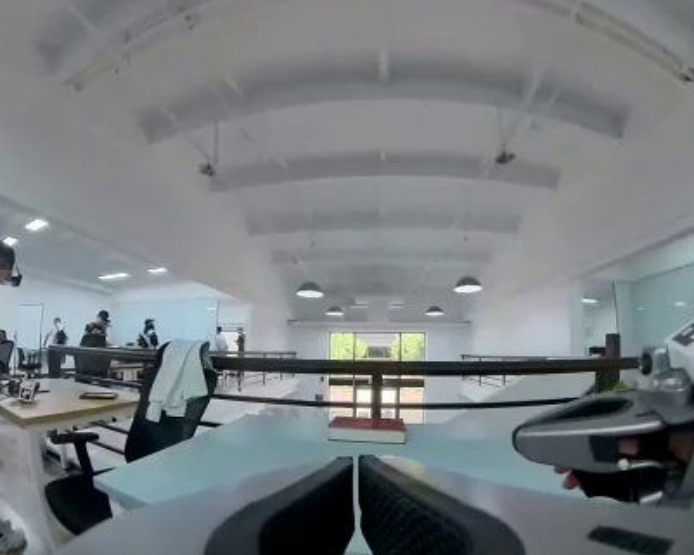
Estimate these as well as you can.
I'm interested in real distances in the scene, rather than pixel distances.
Q1. Estimate the distance that separates the point at (398, 158) and the point at (338, 232). Use a full sentence.
A1. The direct distance between the point at (398, 158) and the point at (338, 232) works out to 2.14 meters.

Q2. What distance is the point at (167, 443) from the camera at? Use a full sentence.
A2. The point at (167, 443) is at a depth of 0.93 meters.

Q3. Camera distance of the point at (289, 225)? Use a full sentence.
A3. The distance from the camera to the point at (289, 225) is 5.50 meters.

Q4. Does the point at (310, 291) or the point at (409, 137) sit farther from the camera? Use a full sentence.
A4. For the point at (310, 291) versus the point at (409, 137), the deeper object is the point at (310, 291).

Q5. What is the Euclidean distance between the point at (409, 137) and the point at (310, 291)? Use a full sentence.
A5. The straight-line distance between the point at (409, 137) and the point at (310, 291) is 3.25 meters.

Q6. Kindly provide the distance between the point at (281, 140) and the point at (167, 443). Use a full sentence.
A6. Measured point to point, the point at (281, 140) and the point at (167, 443) are 3.78 meters apart.

Q7. Is the point at (338, 232) farther from the camera than the point at (398, 158)?
A7. Yes

Q8. Looking at this photo, what's the depth of the point at (281, 140)? Use a full sentence.
A8. The range from the camera to the point at (281, 140) is 3.59 meters.

